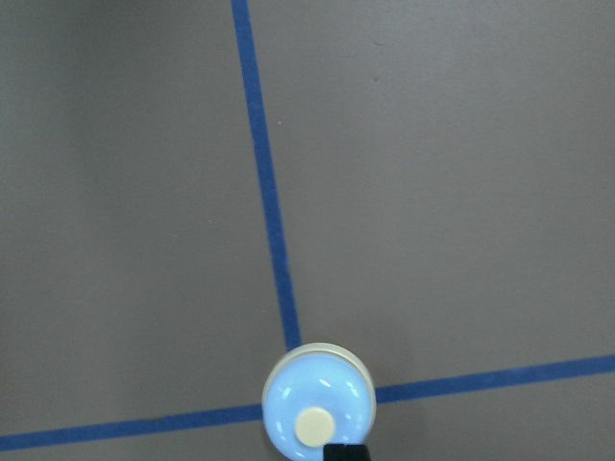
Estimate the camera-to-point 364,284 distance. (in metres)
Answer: 0.259m.
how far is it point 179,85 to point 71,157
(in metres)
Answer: 0.082m.
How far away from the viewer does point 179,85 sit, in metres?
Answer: 0.272m.
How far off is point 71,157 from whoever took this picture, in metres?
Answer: 0.278m.
